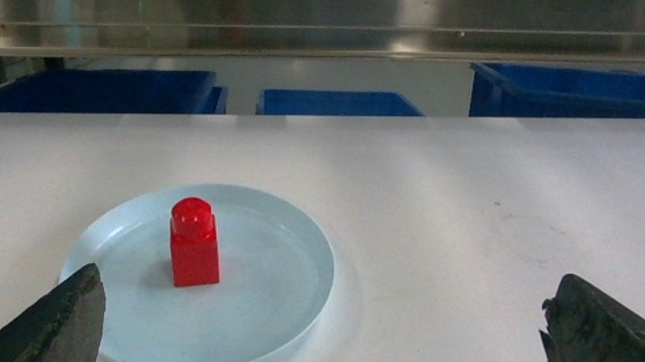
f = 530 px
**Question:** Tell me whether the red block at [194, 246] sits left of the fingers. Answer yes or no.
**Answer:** yes

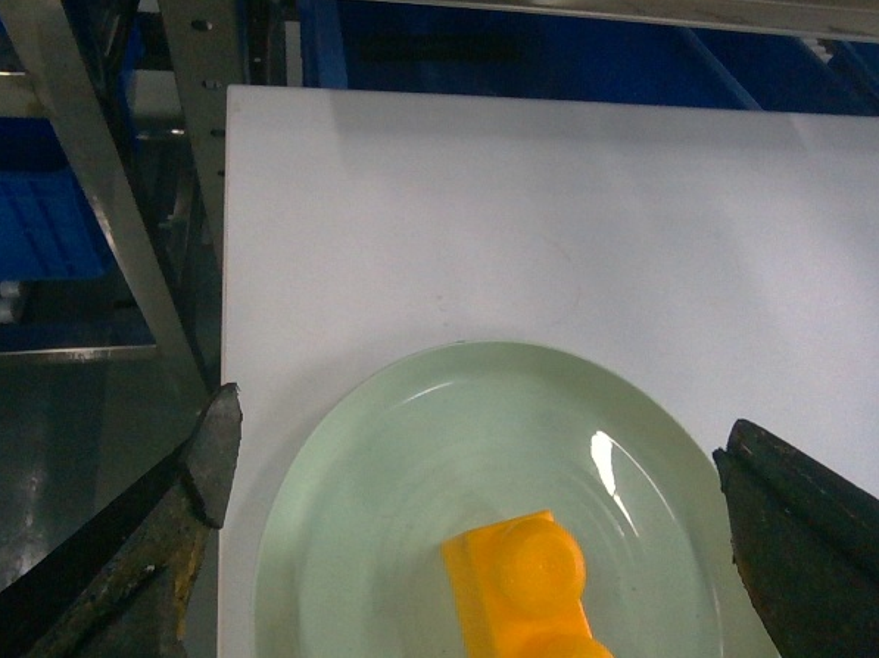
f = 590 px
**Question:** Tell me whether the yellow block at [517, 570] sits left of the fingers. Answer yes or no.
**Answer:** no

